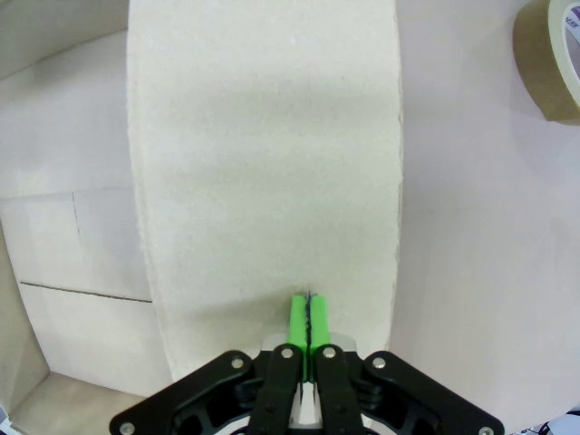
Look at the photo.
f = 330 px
Checking the spot at (x=367, y=266) against the spot at (x=78, y=190), the one with less depth is the spot at (x=367, y=266).
The spot at (x=111, y=58) has a depth from the camera of 0.20 m.
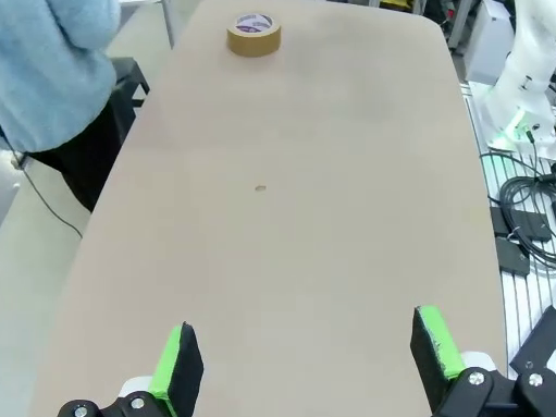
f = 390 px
Checking the spot at (x=229, y=164) against the spot at (x=454, y=95), the one with less depth is the spot at (x=229, y=164).
The spot at (x=244, y=105) has a depth from the camera of 0.67 m.
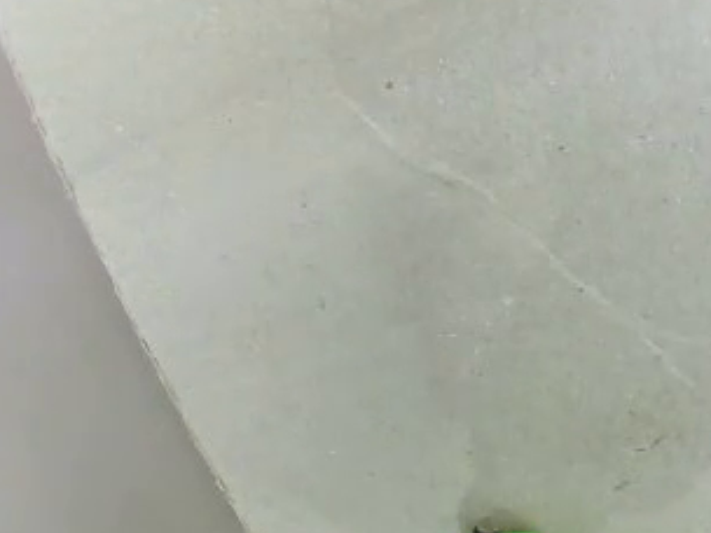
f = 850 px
Checking the spot at (x=38, y=340) against the spot at (x=375, y=382), the one with less depth is the spot at (x=375, y=382).
The spot at (x=326, y=454) has a depth from the camera of 0.13 m.
